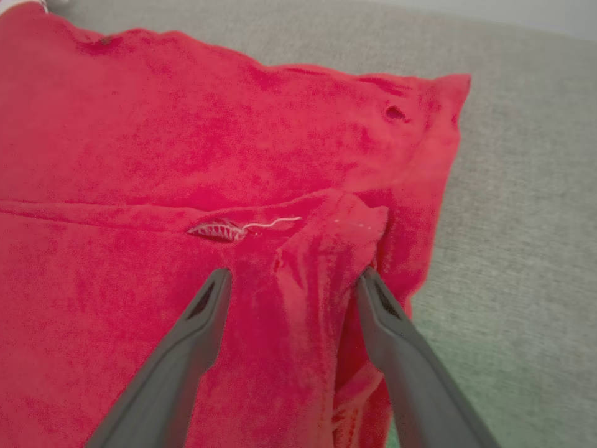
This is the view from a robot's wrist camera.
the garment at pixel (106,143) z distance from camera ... 15.6 centimetres.
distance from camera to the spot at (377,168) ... 13.7 centimetres.
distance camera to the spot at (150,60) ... 17.3 centimetres.
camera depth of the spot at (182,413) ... 6.7 centimetres.
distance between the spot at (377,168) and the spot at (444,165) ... 2.7 centimetres.
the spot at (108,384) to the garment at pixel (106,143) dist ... 11.5 centimetres.
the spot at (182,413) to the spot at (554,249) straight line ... 15.2 centimetres.
